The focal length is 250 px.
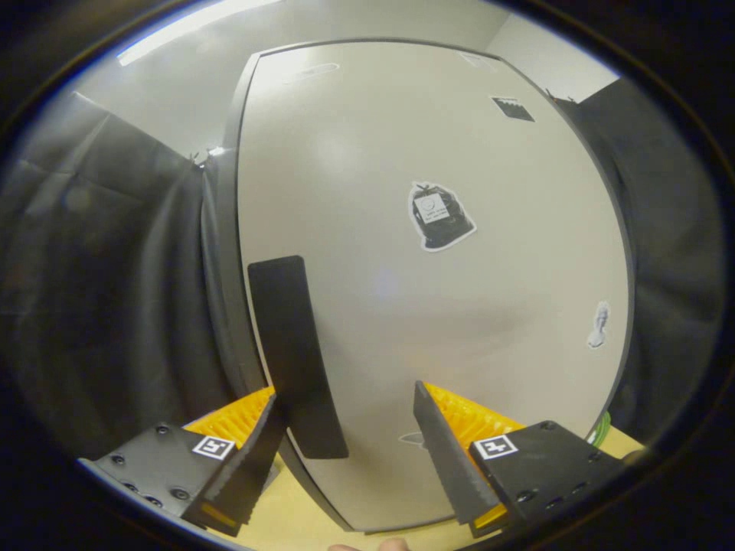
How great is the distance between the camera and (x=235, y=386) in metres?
0.639

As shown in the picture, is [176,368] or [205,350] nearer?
[176,368]

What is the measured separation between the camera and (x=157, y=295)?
0.534 m

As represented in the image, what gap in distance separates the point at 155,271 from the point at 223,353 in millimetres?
364

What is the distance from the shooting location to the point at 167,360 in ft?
1.642

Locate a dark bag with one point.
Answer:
(439,216)

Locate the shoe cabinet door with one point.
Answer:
[432,282]

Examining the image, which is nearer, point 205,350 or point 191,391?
point 191,391

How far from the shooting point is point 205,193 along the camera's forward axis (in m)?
0.796

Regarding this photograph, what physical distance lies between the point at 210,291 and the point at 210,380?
335 millimetres

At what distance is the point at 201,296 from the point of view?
0.701m

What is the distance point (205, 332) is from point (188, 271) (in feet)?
0.778

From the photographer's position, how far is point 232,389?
2.110 feet

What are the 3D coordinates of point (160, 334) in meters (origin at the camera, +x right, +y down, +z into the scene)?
(-0.583, 0.185, 0.509)

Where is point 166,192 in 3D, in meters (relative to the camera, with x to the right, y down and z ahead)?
(-0.682, -0.337, 0.606)

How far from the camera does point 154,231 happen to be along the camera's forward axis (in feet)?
1.812

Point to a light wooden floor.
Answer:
(294,520)

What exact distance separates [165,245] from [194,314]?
27.3 cm

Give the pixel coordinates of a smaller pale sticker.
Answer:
(599, 324)

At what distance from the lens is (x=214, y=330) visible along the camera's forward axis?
68.6 centimetres
